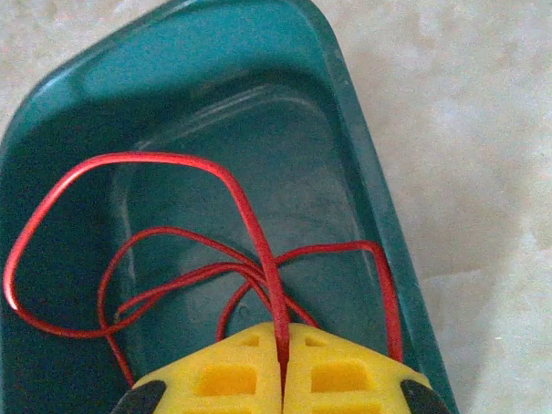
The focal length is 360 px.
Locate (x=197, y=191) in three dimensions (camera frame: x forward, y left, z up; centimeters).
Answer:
(19.4, 4.2, 0.9)

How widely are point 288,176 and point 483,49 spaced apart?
0.338ft

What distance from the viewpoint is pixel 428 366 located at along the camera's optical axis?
3.43 inches

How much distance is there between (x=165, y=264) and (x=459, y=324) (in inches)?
5.67

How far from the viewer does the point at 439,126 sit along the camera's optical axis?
15.8cm

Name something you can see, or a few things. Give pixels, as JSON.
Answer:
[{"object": "red cable", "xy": [158, 157]}]

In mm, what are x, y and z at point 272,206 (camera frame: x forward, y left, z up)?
(177, 2, 0)

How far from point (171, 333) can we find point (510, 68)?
7.93 inches

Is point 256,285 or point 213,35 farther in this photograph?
point 256,285

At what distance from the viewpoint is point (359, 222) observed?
159 millimetres

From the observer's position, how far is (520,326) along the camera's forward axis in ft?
0.446

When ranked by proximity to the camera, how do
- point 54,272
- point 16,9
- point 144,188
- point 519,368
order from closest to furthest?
point 519,368 → point 54,272 → point 144,188 → point 16,9

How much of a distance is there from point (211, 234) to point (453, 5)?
16.0 centimetres

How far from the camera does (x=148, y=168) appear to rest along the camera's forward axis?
20.8cm

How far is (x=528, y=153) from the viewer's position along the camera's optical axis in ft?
0.473

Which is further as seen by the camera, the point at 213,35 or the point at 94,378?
the point at 94,378

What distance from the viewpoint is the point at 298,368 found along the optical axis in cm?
6.8

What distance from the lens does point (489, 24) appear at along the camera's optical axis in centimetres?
15.7
